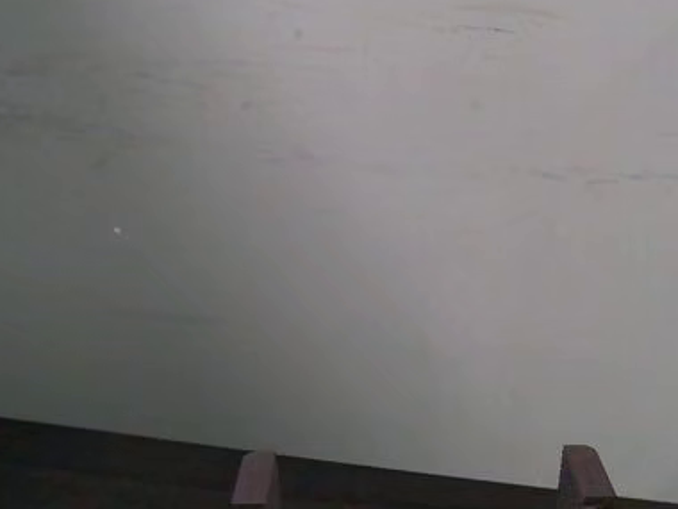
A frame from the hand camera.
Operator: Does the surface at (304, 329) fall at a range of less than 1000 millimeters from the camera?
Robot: yes
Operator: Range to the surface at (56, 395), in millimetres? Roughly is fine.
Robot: 790 millimeters
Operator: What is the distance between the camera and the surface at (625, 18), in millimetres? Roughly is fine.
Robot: 593 millimeters
